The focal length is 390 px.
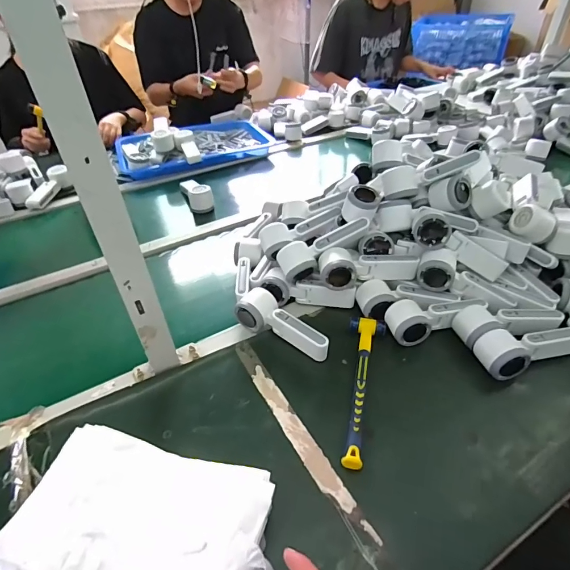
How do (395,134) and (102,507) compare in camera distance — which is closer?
(102,507)

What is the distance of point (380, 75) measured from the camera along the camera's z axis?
6.117ft

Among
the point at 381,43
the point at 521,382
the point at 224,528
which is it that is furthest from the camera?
the point at 381,43

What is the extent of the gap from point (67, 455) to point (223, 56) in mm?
1327

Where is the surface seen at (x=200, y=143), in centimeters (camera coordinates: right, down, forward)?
(-28.1, -46.8, 127.7)

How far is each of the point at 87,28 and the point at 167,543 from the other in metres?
2.790

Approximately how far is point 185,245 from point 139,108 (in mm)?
918

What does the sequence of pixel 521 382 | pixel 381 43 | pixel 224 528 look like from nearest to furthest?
pixel 224 528, pixel 521 382, pixel 381 43

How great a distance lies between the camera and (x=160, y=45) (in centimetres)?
154.4

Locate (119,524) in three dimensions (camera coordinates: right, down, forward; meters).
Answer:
(-0.162, 0.234, 0.377)

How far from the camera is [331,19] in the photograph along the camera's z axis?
1.689m

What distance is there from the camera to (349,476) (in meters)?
0.467

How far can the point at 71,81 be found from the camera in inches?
13.19

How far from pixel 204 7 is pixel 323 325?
1.461 m

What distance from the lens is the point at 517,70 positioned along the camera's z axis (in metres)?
1.475

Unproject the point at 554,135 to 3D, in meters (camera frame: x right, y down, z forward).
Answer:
(0.804, -0.445, 1.149)

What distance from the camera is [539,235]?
665 millimetres

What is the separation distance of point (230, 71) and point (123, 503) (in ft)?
4.504

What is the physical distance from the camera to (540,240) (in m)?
0.669

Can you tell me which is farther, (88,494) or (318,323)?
(318,323)

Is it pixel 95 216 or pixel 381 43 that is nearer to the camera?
pixel 95 216

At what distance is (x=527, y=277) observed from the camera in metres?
0.670

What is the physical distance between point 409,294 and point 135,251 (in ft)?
1.411
